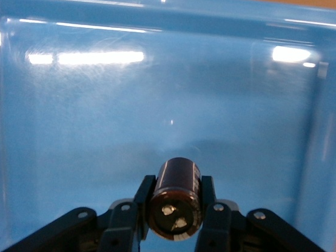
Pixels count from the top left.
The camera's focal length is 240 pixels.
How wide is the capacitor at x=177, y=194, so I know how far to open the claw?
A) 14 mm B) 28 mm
B

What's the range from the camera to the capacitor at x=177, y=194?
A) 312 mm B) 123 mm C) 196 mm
B

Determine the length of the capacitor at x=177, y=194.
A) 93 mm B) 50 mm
B

